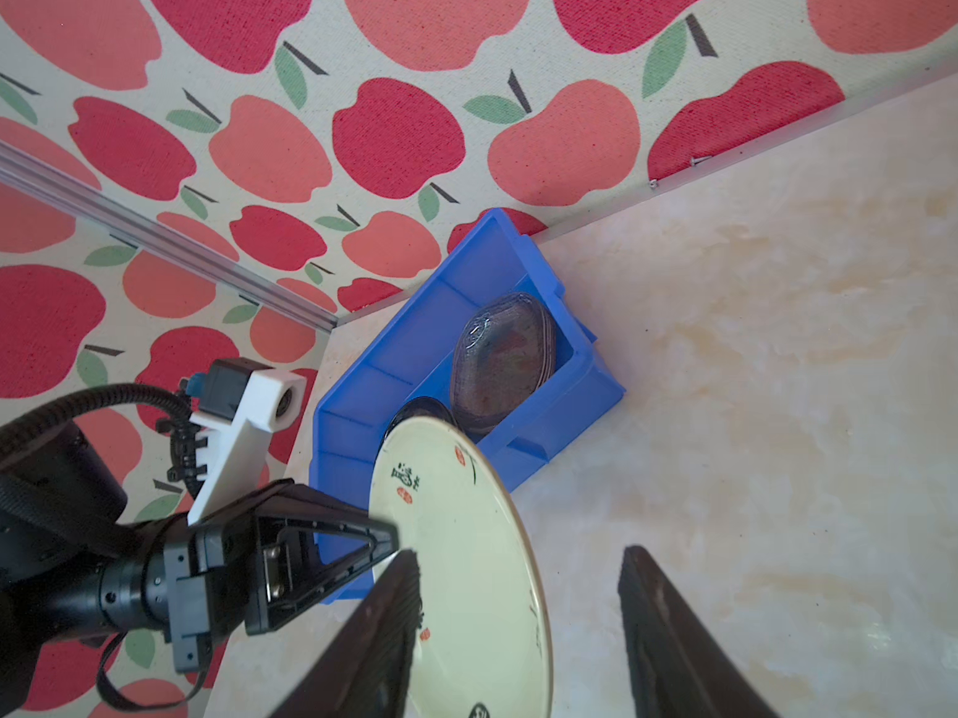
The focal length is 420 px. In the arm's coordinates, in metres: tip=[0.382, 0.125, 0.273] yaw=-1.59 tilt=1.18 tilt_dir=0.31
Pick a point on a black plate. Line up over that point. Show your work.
Black plate: at (425, 404)
Spot straight below the gripper: (766, 610)
Gap right in the picture ~ -0.297 m
Gap up in the picture ~ 0.203 m
Picture right, in the arm's axes = (cos(yaw), sin(yaw)) = (cos(-1.59), sin(-1.59)) = (-0.019, -1.000)
Picture up, in the arm's axes = (-sin(yaw), cos(yaw)) = (1.000, -0.019)
Move = gap right * picture right + gap up * picture up = -0.297 * (-0.019, -1.000) + 0.203 * (1.000, -0.019) = (0.209, 0.293) m
New position = tip + move = (0.382, 0.125) + (0.209, 0.293) = (0.591, 0.418) m
Length of the move = sqrt(0.209**2 + 0.293**2) = 0.360 m
Lined up to begin with (within 0.02 m)? 0.360 >= 0.02, so no
